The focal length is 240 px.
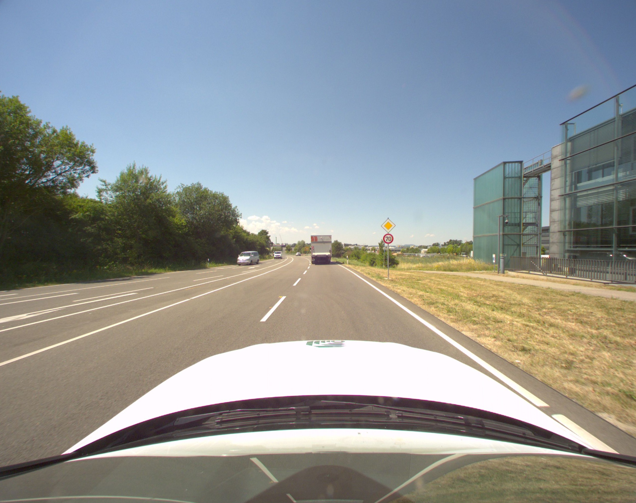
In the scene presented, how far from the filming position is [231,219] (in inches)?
1442

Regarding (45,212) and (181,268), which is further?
(181,268)

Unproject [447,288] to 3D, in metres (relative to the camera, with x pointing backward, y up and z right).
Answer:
(-9.45, -1.52, 4.99)

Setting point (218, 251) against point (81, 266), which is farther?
point (218, 251)

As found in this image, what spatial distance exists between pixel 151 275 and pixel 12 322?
14630mm

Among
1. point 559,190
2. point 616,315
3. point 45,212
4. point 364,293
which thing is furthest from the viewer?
point 45,212

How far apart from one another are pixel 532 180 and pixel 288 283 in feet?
83.7

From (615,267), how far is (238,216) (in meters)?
40.1

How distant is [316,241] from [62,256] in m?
22.4

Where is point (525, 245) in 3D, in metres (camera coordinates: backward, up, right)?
(-24.83, 0.47, 21.15)

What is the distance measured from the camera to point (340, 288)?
31.8 ft

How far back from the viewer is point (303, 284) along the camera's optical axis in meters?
11.1

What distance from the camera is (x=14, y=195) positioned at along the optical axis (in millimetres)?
15423

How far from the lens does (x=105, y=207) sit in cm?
2139

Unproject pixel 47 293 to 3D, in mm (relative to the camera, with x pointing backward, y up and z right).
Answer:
(-10367, -1880, -11980)

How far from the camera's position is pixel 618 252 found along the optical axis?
12.4 meters

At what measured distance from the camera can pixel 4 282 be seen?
48.1ft

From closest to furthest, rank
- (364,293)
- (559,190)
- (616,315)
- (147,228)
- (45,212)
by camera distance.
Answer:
(616,315) < (364,293) < (559,190) < (45,212) < (147,228)

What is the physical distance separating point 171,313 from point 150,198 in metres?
23.2

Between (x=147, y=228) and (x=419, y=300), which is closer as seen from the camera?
(x=419, y=300)

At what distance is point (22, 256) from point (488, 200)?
40.9 metres

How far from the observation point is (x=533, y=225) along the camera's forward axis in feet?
74.1

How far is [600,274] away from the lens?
43.6 ft
